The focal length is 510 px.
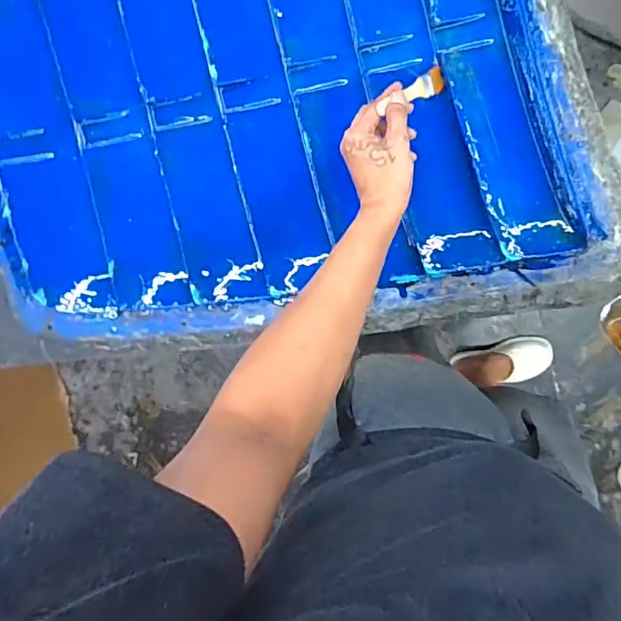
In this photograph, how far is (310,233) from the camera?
2.031 ft

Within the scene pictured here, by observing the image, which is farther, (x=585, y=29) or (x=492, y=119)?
(x=585, y=29)

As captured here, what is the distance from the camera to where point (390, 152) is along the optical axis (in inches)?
18.96

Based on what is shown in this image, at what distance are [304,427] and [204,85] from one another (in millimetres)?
446

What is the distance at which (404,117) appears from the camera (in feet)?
1.612

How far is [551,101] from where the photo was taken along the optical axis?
53.1cm

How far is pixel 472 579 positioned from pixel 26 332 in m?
0.593

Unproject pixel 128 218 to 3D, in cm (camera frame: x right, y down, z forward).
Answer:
(-22.7, -12.3, 65.5)

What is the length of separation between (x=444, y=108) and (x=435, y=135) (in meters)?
0.033

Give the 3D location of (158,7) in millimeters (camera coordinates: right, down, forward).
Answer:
(-187, -377, 594)

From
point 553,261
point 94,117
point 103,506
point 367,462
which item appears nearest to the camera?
point 103,506

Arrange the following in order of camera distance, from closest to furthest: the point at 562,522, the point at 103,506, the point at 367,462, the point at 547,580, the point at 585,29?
the point at 103,506
the point at 547,580
the point at 562,522
the point at 367,462
the point at 585,29

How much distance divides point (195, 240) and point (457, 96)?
366 mm

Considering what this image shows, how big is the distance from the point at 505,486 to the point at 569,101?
1.418 ft

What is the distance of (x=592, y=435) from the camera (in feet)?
4.557

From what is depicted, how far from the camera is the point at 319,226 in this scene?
617 mm

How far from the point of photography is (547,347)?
132.3cm

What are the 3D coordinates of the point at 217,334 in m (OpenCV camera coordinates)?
(-0.113, 0.023, 0.658)

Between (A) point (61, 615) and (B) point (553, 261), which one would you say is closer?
(A) point (61, 615)

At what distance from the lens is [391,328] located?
63.9 centimetres

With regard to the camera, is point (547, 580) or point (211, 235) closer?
point (547, 580)

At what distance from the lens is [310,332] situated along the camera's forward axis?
1.366ft

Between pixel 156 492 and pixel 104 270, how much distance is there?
17.66 inches
